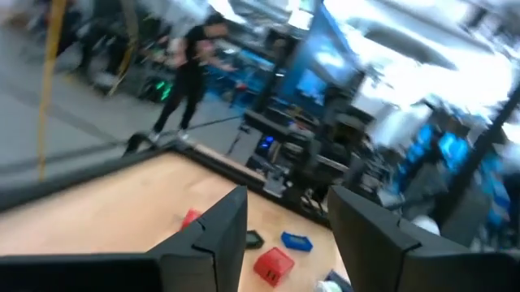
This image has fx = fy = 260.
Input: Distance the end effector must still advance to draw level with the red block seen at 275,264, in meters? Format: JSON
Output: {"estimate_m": 0.232}
